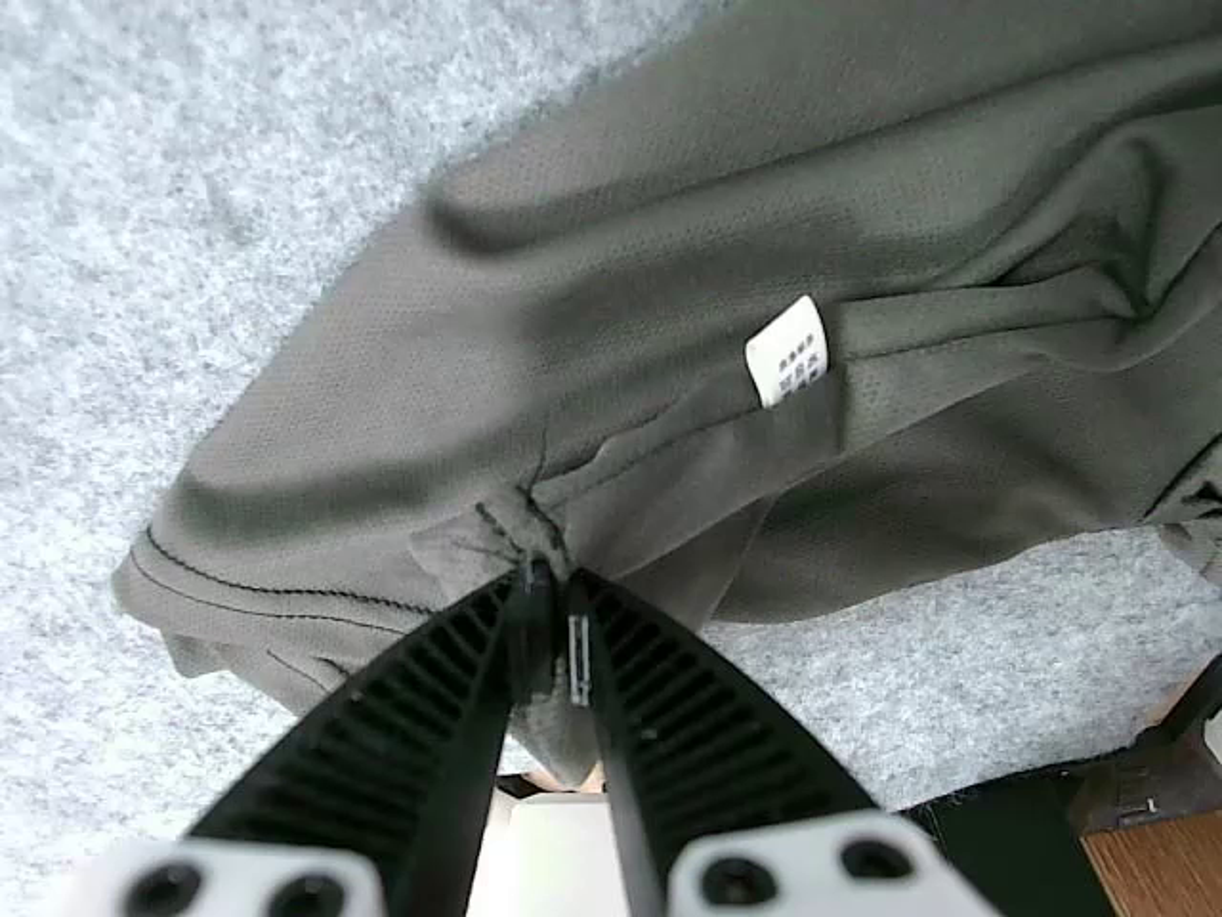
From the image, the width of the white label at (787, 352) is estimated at 1.6 cm.
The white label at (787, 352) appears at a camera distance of 16.7 cm.
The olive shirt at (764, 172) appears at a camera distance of 15.4 cm.
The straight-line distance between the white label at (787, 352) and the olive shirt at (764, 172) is 3.4 cm.
